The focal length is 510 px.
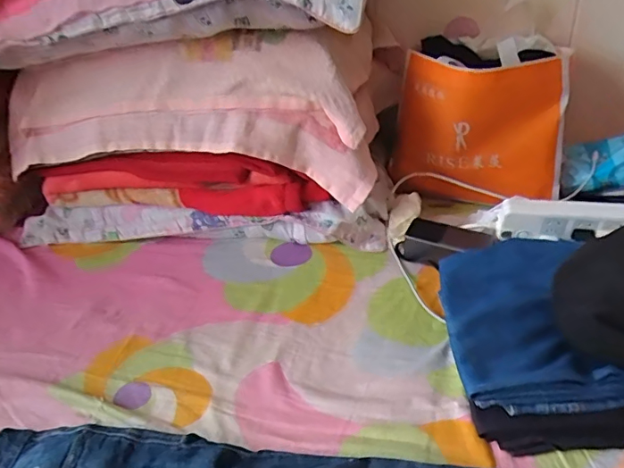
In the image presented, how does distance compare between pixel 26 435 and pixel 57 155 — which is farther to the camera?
pixel 57 155

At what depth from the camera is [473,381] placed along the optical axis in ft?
1.771

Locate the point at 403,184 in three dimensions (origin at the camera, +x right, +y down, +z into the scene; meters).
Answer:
(0.152, -0.082, 0.839)

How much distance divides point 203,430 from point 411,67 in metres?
0.594

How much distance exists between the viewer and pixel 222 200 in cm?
81.6

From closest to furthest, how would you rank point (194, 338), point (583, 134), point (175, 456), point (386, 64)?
point (175, 456) → point (194, 338) → point (386, 64) → point (583, 134)

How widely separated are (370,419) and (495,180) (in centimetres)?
43.2

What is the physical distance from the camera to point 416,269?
76.1 centimetres

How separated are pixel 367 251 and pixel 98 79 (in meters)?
0.475

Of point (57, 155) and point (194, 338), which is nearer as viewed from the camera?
point (194, 338)

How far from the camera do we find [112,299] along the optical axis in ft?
2.587

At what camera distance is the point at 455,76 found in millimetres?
722

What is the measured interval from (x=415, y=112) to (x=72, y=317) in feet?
1.970

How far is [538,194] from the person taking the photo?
802 mm

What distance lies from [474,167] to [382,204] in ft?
0.509

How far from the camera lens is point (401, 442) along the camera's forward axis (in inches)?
21.72

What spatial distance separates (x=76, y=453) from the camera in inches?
22.31

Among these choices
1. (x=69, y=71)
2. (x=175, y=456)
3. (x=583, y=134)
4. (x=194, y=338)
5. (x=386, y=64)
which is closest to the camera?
(x=175, y=456)

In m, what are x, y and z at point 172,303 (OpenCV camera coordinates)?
(-0.203, 0.101, 0.763)

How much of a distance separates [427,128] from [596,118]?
1.512ft

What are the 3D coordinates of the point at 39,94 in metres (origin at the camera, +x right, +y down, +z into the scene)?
(-0.421, -0.217, 0.821)

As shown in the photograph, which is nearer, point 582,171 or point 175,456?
point 175,456

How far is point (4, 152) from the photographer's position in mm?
907
